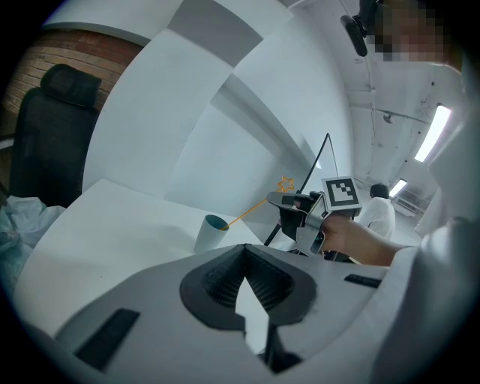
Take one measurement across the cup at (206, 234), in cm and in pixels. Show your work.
True size ≈ 6.5 cm
Opposite edges: (198, 231), (220, 239)
Size in the image = √((220 - 198)² + (239 - 231)²) = 23 px
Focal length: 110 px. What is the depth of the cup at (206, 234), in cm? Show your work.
Depth = focal length × true size / size in the image = 110 × 6.5 / 23 = 31.1 cm
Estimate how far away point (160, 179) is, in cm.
44.2
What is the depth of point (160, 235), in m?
0.294
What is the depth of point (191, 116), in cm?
40.8
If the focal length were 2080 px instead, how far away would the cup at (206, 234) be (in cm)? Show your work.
Depth = focal length × true size / size in the image = 2080 × 6.5 / 23 = 587.8 cm
